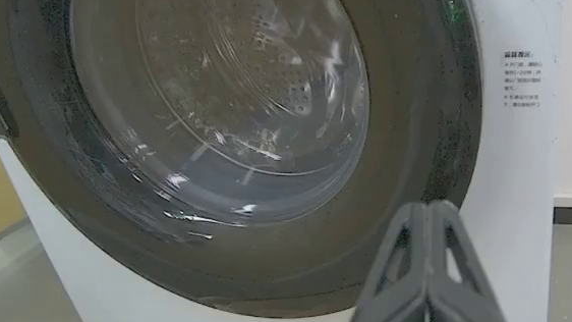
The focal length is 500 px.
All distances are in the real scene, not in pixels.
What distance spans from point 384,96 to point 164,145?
28.5cm

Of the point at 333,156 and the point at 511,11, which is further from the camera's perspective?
the point at 333,156

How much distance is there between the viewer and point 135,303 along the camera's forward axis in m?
0.683

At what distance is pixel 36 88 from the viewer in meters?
0.555

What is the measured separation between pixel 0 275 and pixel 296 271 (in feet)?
3.250

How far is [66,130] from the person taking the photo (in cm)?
57.2

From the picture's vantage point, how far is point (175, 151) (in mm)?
597

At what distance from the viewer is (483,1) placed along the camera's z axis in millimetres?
357

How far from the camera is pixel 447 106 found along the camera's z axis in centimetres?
36.4

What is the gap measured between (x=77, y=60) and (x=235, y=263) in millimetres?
250

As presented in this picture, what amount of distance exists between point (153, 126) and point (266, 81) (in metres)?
0.146

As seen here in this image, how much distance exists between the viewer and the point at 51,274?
3.988 feet

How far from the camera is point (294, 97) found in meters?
0.516

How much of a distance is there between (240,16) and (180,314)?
0.374 metres

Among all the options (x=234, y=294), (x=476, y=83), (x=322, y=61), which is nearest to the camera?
(x=476, y=83)

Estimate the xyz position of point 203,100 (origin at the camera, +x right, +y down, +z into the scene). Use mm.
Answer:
(-83, -62, 566)

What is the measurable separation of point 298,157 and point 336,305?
157 millimetres

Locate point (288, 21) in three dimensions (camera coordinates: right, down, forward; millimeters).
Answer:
(4, -126, 476)

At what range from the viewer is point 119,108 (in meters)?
0.582

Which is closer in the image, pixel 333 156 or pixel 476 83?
pixel 476 83

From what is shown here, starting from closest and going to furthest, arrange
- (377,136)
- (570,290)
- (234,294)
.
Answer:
(377,136) → (234,294) → (570,290)

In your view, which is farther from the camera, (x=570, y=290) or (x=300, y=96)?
(x=570, y=290)

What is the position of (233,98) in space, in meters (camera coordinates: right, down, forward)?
(-0.051, -0.064, 0.550)
